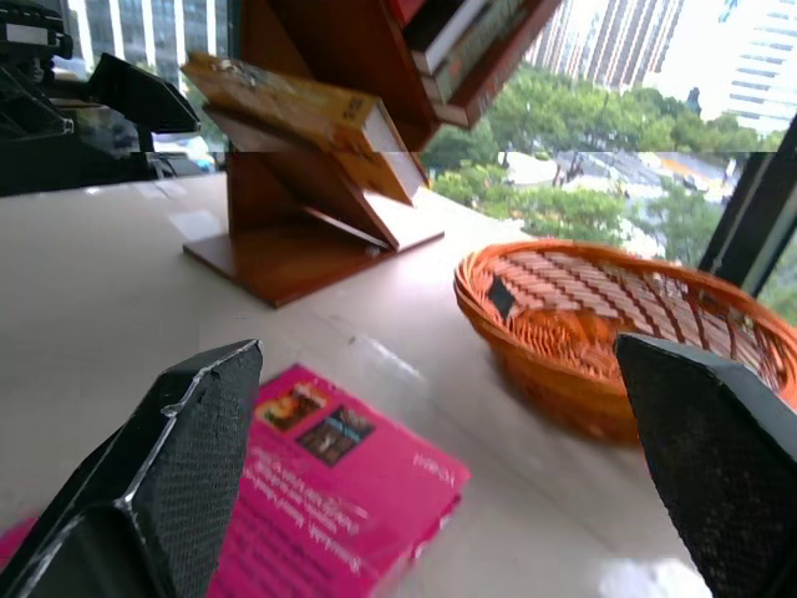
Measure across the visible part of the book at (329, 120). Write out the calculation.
Physical span ≈ 20.8 cm
Opposite edges: (216, 57), (424, 173)
Span in the image = √((424 - 216)² + (173 - 57)²) = 238 px
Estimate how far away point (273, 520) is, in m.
0.237
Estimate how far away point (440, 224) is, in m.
0.673
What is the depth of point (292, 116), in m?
0.400
